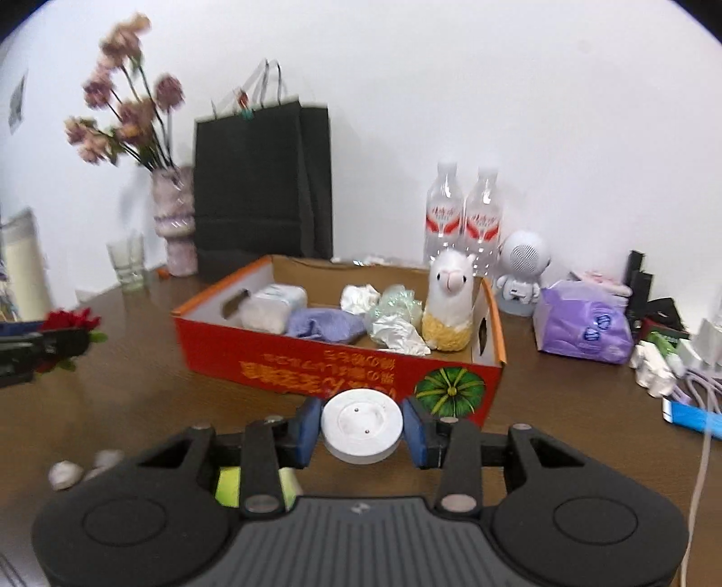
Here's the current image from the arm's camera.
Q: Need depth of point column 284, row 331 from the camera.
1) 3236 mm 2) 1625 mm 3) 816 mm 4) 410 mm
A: 4)
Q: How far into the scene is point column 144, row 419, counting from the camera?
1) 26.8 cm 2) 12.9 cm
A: 1)
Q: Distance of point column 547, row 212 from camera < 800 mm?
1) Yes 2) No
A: 1)
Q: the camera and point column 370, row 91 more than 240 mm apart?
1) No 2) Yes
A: 2)
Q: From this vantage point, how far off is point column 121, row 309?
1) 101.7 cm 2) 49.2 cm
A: 2)
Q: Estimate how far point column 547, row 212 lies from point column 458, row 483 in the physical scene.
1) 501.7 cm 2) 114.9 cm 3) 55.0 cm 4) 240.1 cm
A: 3)
